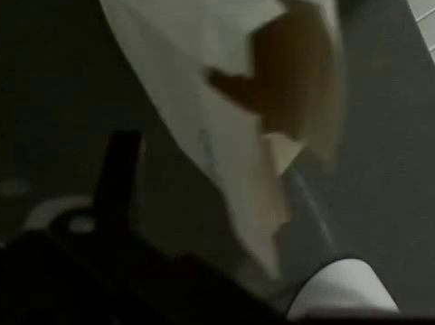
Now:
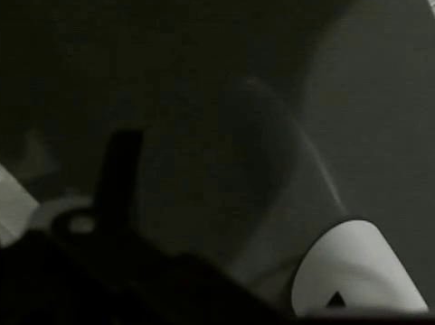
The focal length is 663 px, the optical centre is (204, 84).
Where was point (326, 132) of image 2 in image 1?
[315, 168]
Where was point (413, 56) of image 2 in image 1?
[405, 88]
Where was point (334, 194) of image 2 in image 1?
[325, 232]
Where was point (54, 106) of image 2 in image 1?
[27, 148]
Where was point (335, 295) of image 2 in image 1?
out of view
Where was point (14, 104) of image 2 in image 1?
out of view
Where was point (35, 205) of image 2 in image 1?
hidden
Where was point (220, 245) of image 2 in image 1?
hidden
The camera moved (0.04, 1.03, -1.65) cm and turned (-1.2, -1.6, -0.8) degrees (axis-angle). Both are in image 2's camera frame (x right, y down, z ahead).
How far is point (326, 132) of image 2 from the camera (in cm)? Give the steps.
In image 1: (315, 168)
Lens distortion: small
Without the rotation = (315, 168) rotated by (1.2, 1.6, 0.8) degrees = (333, 156)
Shift in y = 156 − 132 = 24 px
Pixels from centre = 156 − 84 = 72 px
Depth = (focal length × move down − pixels from centre × move ahead) / shift = (663 × 1.03 − 72 × (-1.65)) / 24 = (682.89 − (-118.8)) / 24 = 801.69 / 24 = 33.4 cm
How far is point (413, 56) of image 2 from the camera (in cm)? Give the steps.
In image 1: (405, 88)
Lens distortion: small
Without the rotation = (405, 88) rotated by (1.2, 1.6, 0.8) degrees = (425, 77)
Shift in y = 77 − 56 = 21 px
Pixels from centre = 77 − 84 = -7 px
Depth = (focal length × move down − pixels from centre × move ahead) / shift = (663 × 1.03 − (-7) × (-1.65)) / 21 = (682.89 − 11.55) / 21 = 671.34 / 21 = 32.0 cm
